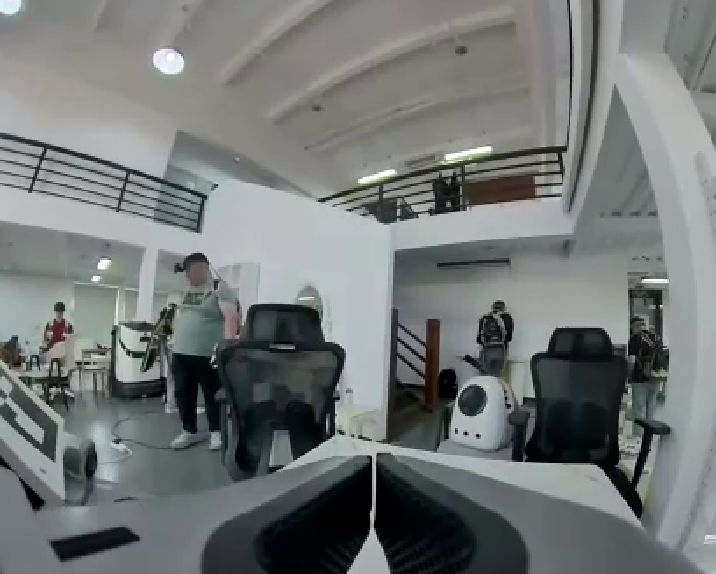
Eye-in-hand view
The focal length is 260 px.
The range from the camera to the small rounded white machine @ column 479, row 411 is 117 centimeters.
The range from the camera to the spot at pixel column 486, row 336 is 347 centimeters.
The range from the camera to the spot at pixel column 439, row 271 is 452 centimeters.
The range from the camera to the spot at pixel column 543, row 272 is 358 centimeters.
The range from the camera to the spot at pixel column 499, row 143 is 541 centimeters.
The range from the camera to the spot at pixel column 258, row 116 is 560 centimeters.
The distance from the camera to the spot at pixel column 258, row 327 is 99 centimeters.
